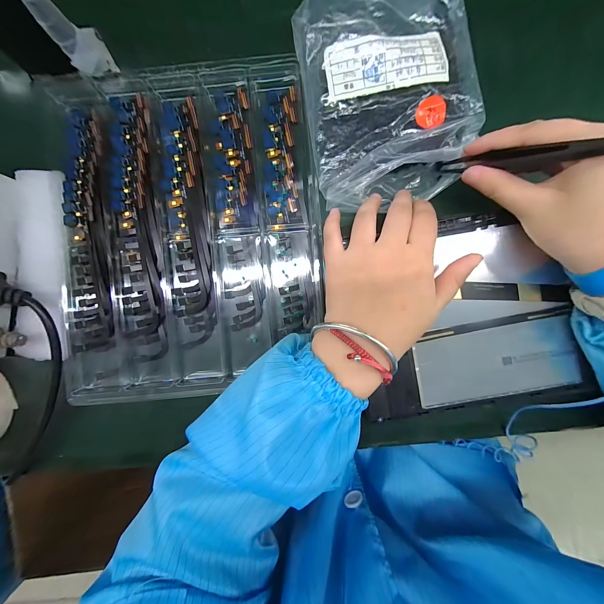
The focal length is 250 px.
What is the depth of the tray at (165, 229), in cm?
21.3
